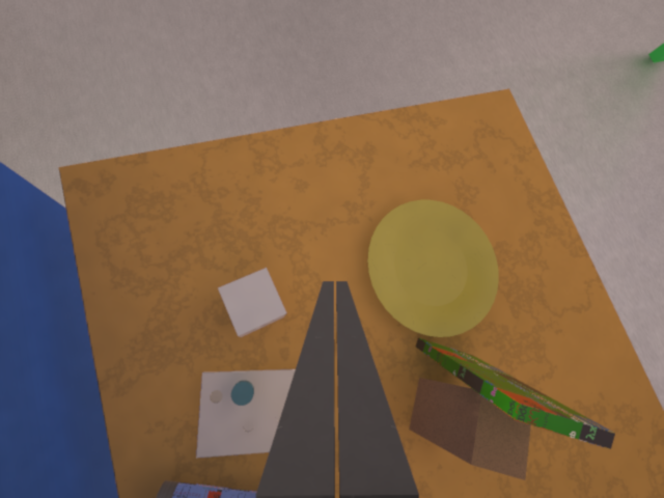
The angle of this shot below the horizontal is 71 degrees.
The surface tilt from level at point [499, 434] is 0 degrees.
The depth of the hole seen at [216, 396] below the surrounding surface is 0.6 centimeters.
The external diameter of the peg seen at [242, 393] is 2.6 centimeters.
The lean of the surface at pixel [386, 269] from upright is 72 degrees.
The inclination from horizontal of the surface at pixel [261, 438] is 0 degrees.
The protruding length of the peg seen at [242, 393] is 2.1 centimeters.
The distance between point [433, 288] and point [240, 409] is 30.6 centimeters.
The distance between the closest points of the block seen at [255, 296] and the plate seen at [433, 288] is 12.7 centimeters.
